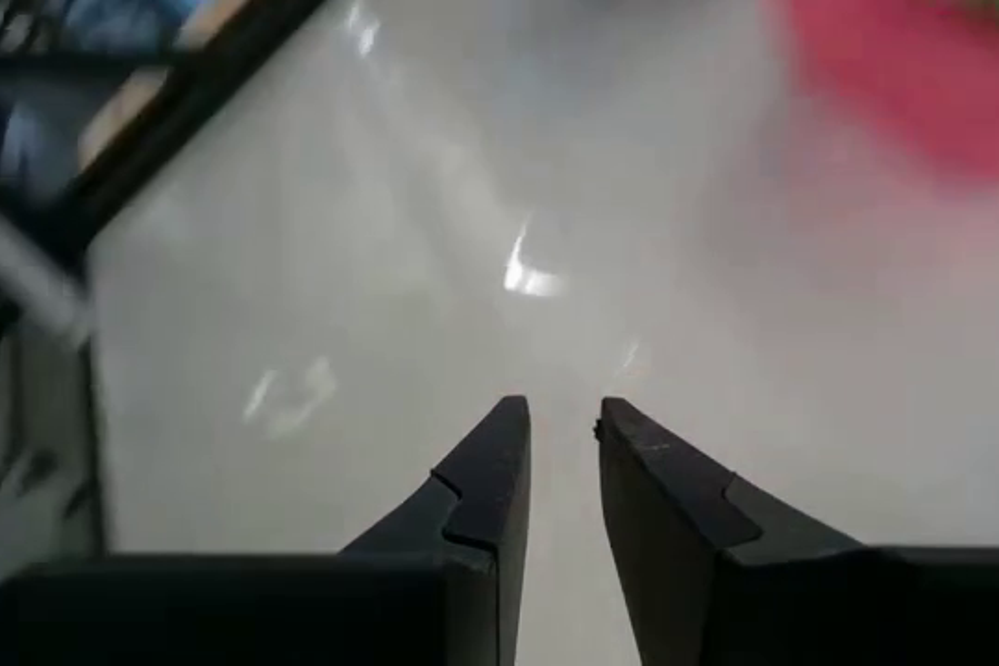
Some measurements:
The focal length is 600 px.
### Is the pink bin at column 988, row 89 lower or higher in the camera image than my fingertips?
Higher

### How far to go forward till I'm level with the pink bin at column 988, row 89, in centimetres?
Approx. 14.7cm

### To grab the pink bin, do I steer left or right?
Right

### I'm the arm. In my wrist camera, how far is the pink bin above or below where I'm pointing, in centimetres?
6.1cm up

